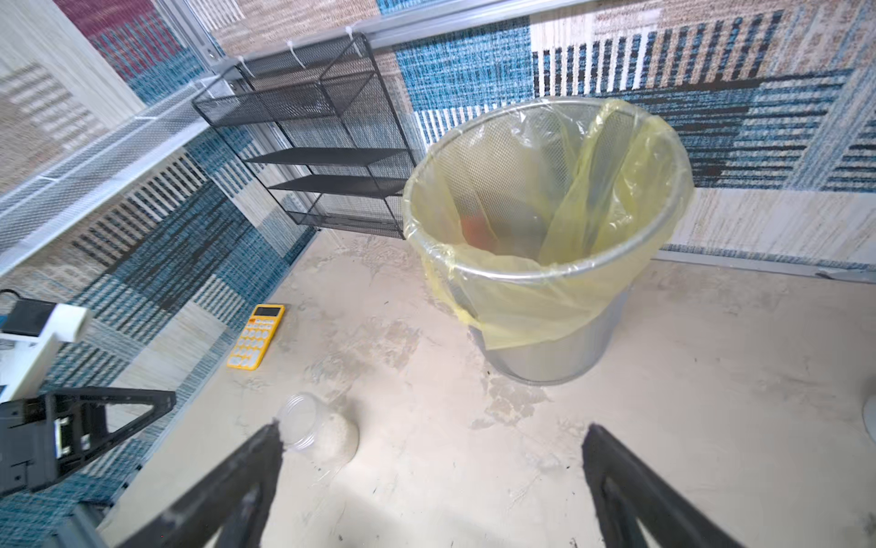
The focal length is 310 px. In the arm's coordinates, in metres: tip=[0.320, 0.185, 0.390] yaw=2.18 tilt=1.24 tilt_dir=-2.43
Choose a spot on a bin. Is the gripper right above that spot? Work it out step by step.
Bin: pixel (545, 198)
Where the gripper would land: below the image
Error right in the image: about 0.107 m
Error up in the image: about 0.347 m
Image right, in the arm's axes = (cos(yaw), sin(yaw)) = (cos(2.18), sin(2.18)) = (-0.572, 0.820)
Image up, in the arm's axes = (-sin(yaw), cos(yaw)) = (-0.820, -0.572)
Move = error right * image right + error up * image up = 0.107 * (-0.572, 0.820) + 0.347 * (-0.820, -0.572) = (-0.346, -0.111) m
Target = tip + move = (0.320, 0.185) + (-0.346, -0.111) = (-0.026, 0.074) m
Length of the move = sqrt((-0.346)^2 + (-0.111)^2) = 0.363 m
Lined up (within 0.02 m)? 0.363 >= 0.02, so no
